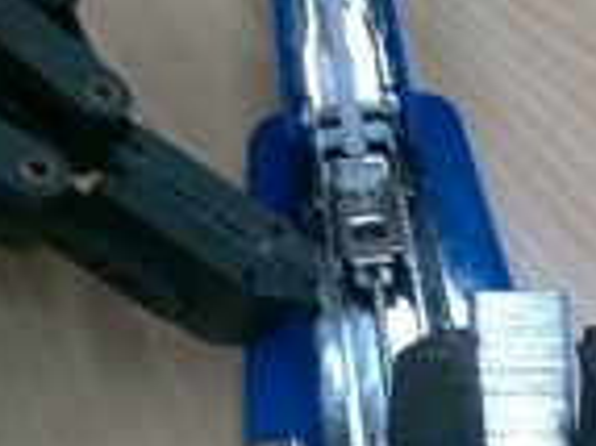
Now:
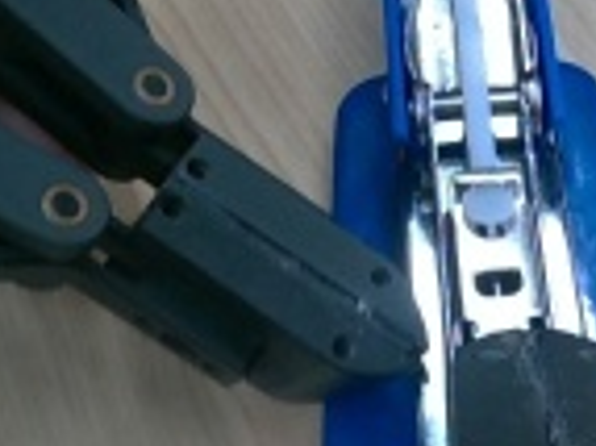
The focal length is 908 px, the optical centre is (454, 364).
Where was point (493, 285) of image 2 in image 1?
[365, 233]
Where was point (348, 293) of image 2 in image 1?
[253, 239]
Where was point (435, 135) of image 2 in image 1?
[320, 138]
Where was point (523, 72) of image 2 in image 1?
[384, 88]
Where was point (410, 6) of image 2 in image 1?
[298, 49]
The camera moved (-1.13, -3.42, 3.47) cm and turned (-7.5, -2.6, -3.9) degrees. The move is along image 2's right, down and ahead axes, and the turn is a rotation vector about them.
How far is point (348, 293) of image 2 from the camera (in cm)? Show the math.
Same point in image 1: (253, 239)
Lens distortion: small
Without the rotation = (253, 239) rotated by (7.5, 2.6, 3.9) degrees = (304, 104)
Shift in y = 104 − 293 = -189 px
Pixels from centre = 104 − 364 = -260 px
Depth = (focal length × move down − pixels from centre × move ahead) / shift = (908 × (-3.42) − (-260) × 3.47) / (-189) = (-3105.36 − (-902.2)) / (-189) = -2203.16 / (-189) = 11.7 cm
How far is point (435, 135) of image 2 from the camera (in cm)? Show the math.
Same point in image 1: (320, 138)
Lens distortion: small
Without the rotation = (320, 138) rotated by (7.5, 2.6, 3.9) degrees = (377, 1)
Shift in y = 1 − 135 = -134 px
Pixels from centre = 1 − 364 = -363 px
Depth = (focal length × move down − pixels from centre × move ahead) / shift = (908 × (-3.42) − (-363) × 3.47) / (-134) = (-3105.36 − (-1259.61)) / (-134) = -1845.75 / (-134) = 13.8 cm
